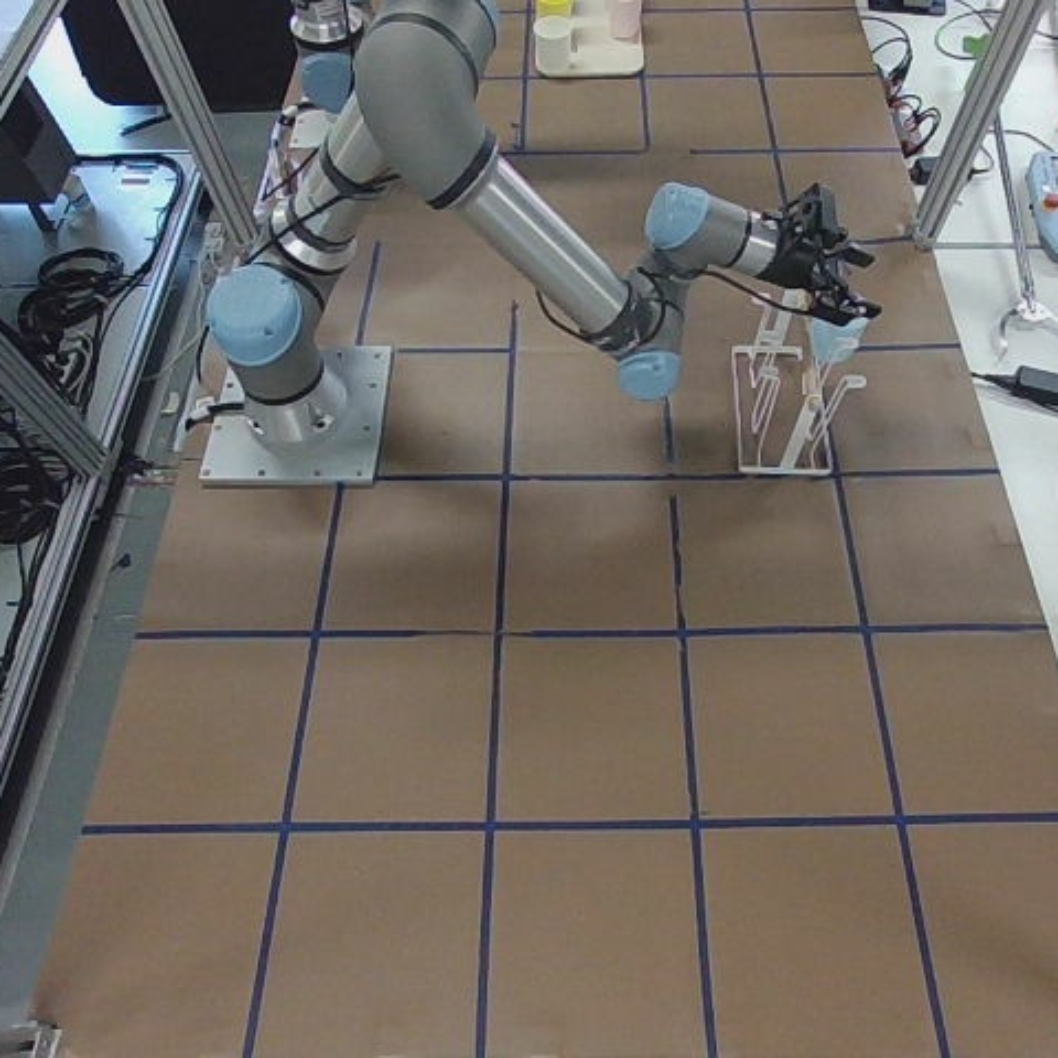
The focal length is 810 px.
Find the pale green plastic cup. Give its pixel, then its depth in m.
(554, 40), 1.597 m
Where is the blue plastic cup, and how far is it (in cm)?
(829, 342), 113.6 cm
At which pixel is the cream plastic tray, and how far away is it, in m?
(596, 47), 1.696 m
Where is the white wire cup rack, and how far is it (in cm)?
(785, 400), 123.7 cm
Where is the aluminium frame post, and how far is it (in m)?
(1006, 54), 1.114 m
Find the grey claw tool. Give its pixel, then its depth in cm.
(1032, 311), 140.7 cm
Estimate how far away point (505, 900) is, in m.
0.91
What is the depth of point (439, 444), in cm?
121.5
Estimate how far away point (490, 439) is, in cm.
121.7
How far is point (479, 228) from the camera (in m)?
0.84
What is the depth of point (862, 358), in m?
1.29
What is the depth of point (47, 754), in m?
1.79
